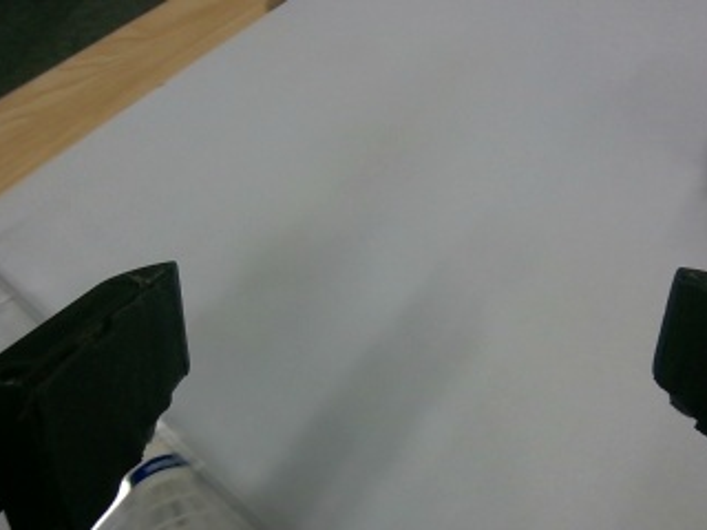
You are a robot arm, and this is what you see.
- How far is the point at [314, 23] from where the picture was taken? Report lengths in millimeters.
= 371
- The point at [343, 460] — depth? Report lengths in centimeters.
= 22.5
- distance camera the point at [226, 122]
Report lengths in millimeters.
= 323
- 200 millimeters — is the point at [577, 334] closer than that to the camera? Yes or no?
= No
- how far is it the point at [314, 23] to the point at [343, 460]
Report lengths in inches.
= 12.4
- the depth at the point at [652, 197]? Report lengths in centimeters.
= 30.2
